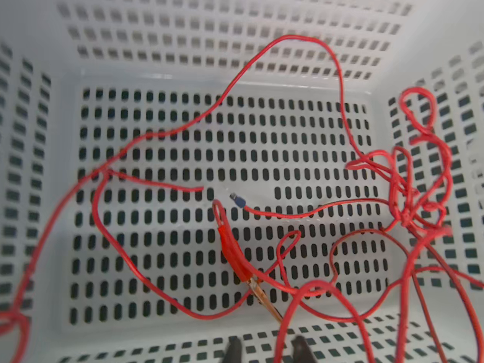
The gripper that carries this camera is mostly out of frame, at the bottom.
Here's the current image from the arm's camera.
In the gripper frame, the vertical correction needed to align with the perforated white plastic basket at (x=42, y=73) is 0.08m up.
The perforated white plastic basket at (x=42, y=73) lies ahead of the gripper tips, along the gripper axis, by 0.15m.
Centering the tool tip on the perforated white plastic basket at (x=42, y=73) calls for a sideways translation of 0.16m to the left.
